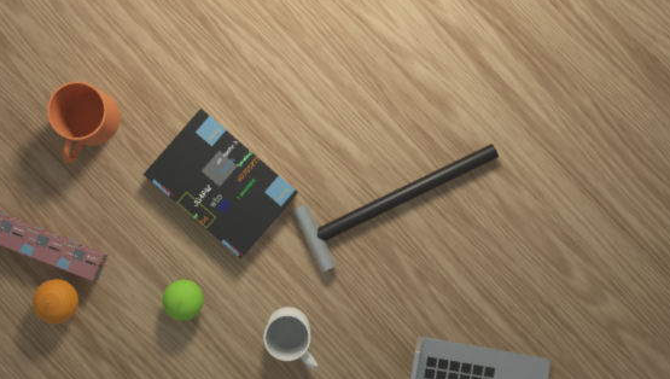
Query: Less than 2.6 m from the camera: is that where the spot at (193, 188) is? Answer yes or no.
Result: yes
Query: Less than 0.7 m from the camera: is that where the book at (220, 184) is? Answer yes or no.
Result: no
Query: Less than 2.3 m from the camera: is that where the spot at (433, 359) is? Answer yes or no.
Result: yes
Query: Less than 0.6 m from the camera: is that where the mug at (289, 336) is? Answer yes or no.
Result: no
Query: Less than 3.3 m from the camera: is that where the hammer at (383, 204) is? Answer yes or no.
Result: yes
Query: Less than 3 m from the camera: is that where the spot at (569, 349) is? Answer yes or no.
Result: yes
